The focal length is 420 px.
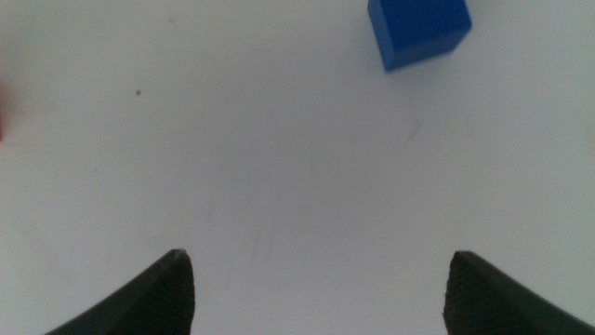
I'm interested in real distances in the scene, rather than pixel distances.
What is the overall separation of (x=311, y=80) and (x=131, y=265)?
0.195 m

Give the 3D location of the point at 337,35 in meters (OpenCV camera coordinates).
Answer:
(0.030, -0.099, 0.318)

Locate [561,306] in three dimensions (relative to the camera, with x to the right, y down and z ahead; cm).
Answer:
(18.6, 9.9, 29.8)

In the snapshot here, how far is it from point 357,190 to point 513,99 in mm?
129

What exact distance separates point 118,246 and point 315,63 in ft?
0.667

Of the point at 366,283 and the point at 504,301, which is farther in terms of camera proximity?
the point at 366,283

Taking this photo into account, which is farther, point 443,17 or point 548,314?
point 443,17

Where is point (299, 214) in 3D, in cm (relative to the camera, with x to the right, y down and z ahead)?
(0.2, 3.6, 31.2)

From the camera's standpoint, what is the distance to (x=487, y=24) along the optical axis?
12.09 inches

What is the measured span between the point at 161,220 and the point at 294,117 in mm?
127

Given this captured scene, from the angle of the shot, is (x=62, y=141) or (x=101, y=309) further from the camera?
(x=62, y=141)

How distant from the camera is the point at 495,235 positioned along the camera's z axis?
303mm

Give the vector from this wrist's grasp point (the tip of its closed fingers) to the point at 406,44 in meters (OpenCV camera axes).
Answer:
(0.061, -0.108, 0.145)

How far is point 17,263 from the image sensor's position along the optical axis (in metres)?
0.325

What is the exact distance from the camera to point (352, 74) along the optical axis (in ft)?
1.037

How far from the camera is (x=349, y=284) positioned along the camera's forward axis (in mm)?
310

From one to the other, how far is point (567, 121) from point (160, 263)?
0.998 feet

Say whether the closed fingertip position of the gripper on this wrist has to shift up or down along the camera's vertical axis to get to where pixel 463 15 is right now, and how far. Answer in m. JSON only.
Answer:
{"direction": "up", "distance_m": 0.124}

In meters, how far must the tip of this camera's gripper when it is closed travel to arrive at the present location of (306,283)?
0.201

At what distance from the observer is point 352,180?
1.018ft

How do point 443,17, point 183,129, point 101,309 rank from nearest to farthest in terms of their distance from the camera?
point 101,309 < point 443,17 < point 183,129

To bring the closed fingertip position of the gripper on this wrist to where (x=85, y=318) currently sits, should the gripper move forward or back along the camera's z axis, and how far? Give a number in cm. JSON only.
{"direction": "back", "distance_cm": 4.0}

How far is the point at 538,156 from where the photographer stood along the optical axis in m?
0.301

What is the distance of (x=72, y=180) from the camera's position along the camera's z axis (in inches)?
12.73

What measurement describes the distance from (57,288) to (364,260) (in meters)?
0.234

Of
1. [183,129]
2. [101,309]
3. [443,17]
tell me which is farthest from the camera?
[183,129]

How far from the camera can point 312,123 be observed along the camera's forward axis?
316 millimetres
